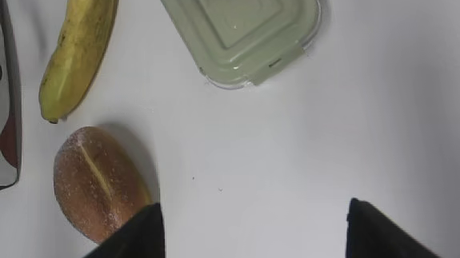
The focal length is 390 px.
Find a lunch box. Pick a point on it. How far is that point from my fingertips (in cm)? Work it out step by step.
Where the fingertips would meet: at (254, 229), depth ≈ 12.1 cm
Lunch box: at (237, 21), depth ≈ 29.7 cm
Forward = object depth − fingertip depth = 29.7 − 12.1 = 17.6 cm
Right of the fingertips ≈ -1.4 cm
Down from the fingertips ≈ -12.1 cm
Total distance = √(forward² + right² + down²) = √(17.6² + (-1.4)² + (-12.1)²) = 21.4 cm
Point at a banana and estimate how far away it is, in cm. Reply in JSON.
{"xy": [78, 42], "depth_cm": 37.1}
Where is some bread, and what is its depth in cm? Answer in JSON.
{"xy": [96, 182], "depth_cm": 32.9}
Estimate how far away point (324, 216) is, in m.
0.323
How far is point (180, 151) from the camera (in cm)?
36.7
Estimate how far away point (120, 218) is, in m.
0.331
